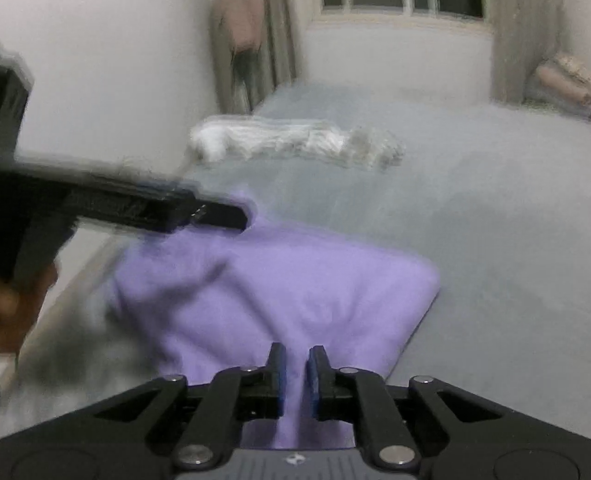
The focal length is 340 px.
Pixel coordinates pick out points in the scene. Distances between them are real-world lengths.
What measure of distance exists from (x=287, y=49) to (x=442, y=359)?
7.883 feet

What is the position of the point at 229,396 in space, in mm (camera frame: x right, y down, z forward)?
(-16, 38, 77)

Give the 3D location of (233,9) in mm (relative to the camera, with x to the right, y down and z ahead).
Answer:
(-381, -1470, 1788)

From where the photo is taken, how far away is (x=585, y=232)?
29.8cm

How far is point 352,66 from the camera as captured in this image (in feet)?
7.43

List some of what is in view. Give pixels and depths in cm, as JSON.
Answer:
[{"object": "purple garment", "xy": [283, 294], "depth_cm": 19.1}]

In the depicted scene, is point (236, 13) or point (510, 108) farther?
point (236, 13)

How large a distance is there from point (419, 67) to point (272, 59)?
3.504ft

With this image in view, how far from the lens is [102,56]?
1.07 m

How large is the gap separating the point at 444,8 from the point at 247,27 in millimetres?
1566

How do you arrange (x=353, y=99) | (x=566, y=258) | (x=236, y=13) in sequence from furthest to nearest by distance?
(x=236, y=13) > (x=353, y=99) > (x=566, y=258)

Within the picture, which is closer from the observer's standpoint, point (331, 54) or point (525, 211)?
point (525, 211)

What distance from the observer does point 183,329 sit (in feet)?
0.60

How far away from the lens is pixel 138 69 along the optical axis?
1339 millimetres

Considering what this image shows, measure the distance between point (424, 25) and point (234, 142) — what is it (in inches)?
91.66

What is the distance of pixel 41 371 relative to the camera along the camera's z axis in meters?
0.16

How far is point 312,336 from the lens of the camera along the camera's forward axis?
159 millimetres

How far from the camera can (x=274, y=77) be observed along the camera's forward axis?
2.24 m
